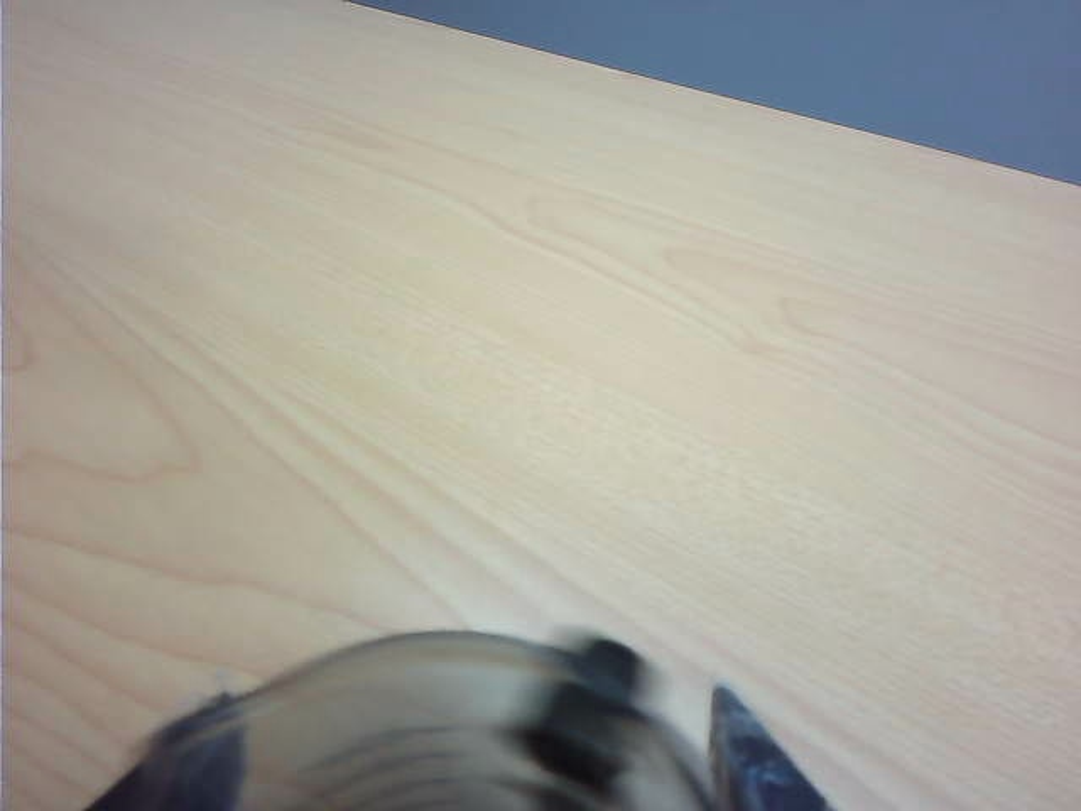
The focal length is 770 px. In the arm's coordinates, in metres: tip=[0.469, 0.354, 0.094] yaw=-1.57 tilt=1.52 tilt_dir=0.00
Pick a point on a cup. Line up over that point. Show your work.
Cup: at (423, 727)
Going straight down, the gripper lands: below the image
Offset right in the image ≈ -0.012 m
Offset up in the image ≈ 0.024 m
Image right, in the arm's axes = (cos(yaw), sin(yaw)) = (cos(-1.57), sin(-1.57)) = (0.001, -1.000)
Image up, in the arm's axes = (-sin(yaw), cos(yaw)) = (1.000, 0.001)
Move = offset right * image right + offset up * image up = -0.012 * (0.001, -1.000) + 0.024 * (1.000, 0.001) = (0.024, 0.012) m
Target = tip + move = (0.469, 0.354) + (0.024, 0.012) = (0.493, 0.366) m
Distance to move = sqrt(0.024^2 + 0.012^2) = 0.027 m
Lined up already (within 0.02 m)? 0.027 >= 0.02, so no
